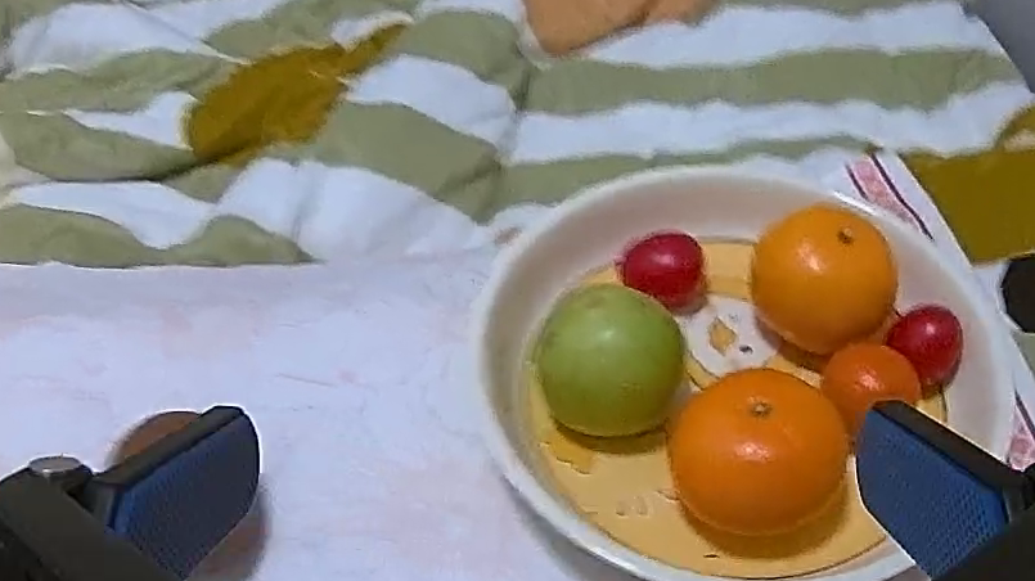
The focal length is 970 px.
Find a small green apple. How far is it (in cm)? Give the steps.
Pixel: (610, 354)
Endpoints: (608, 284), (608, 436)
Size in the image = 436 − 284 = 152 px
Actual size ≈ 5.2 cm
Depth = focal length × actual size ÷ size in the image = 970 × 5.2 ÷ 152 = 33.2 cm
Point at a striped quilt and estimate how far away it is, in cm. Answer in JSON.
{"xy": [224, 46], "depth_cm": 87.1}
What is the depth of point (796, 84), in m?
0.835
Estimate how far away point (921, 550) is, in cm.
12.1
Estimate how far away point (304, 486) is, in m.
0.324
